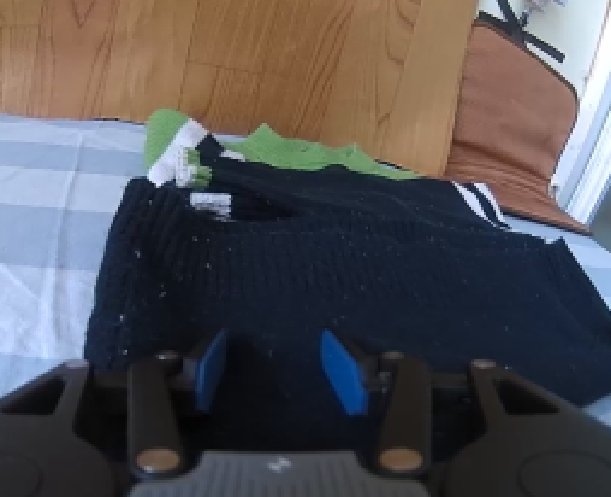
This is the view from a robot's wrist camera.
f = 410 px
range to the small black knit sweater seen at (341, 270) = 204 mm
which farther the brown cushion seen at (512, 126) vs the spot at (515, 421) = the brown cushion seen at (512, 126)
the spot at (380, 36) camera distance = 443 mm
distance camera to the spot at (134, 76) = 385 mm
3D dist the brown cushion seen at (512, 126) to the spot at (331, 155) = 360 mm
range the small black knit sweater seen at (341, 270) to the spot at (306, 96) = 318 mm
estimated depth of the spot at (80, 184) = 249 mm
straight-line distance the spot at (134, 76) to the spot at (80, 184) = 197 mm
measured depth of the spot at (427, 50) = 465 mm
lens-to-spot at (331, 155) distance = 398 mm
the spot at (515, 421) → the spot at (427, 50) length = 503 mm
